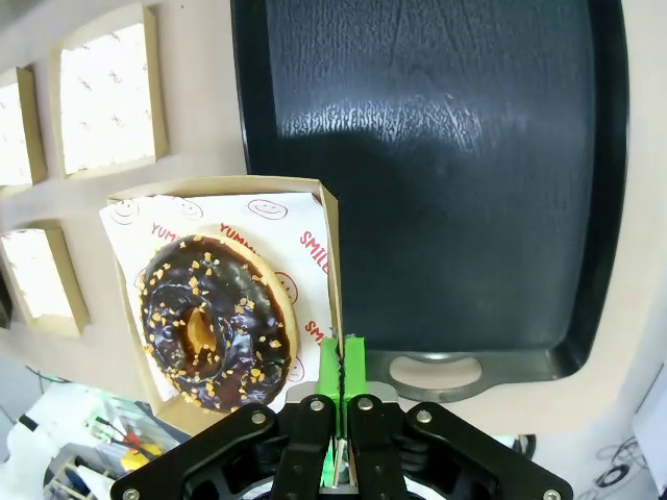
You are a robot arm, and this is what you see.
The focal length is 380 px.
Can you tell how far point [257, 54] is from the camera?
9.9 inches
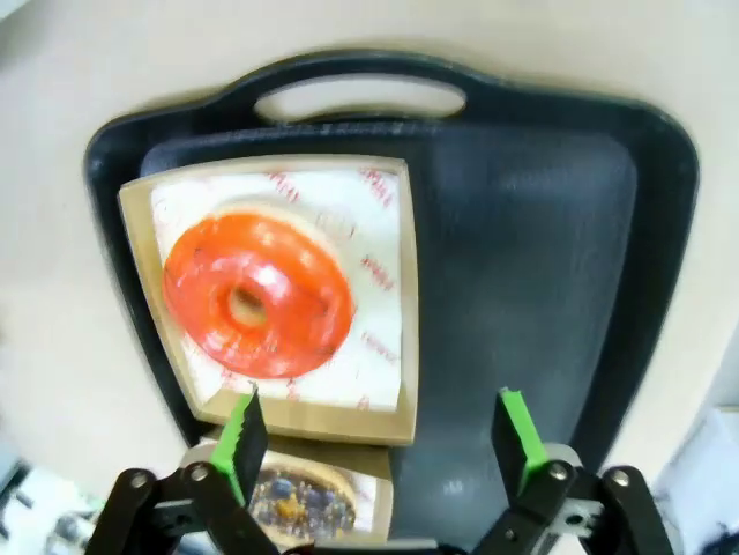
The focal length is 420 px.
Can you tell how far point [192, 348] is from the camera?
8.3 inches
